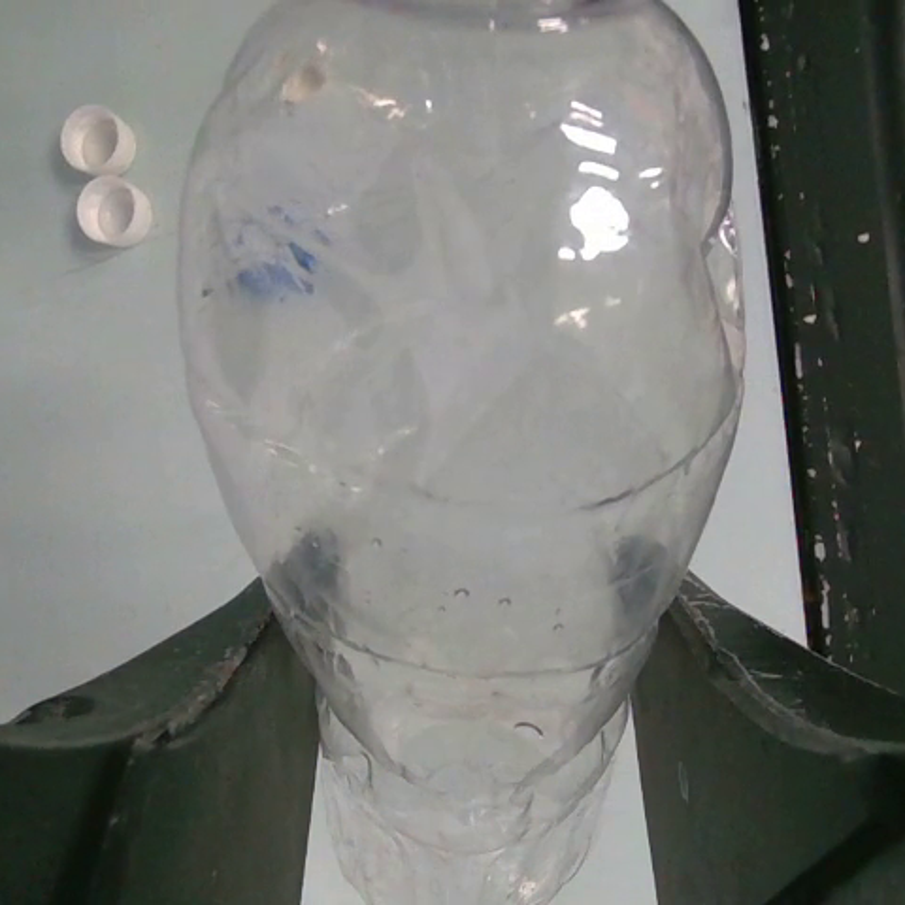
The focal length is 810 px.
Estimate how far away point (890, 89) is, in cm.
32.6
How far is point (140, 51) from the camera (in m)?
0.39
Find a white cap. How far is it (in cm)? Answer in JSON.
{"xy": [97, 136], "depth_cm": 38.2}
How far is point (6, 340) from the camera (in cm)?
39.9
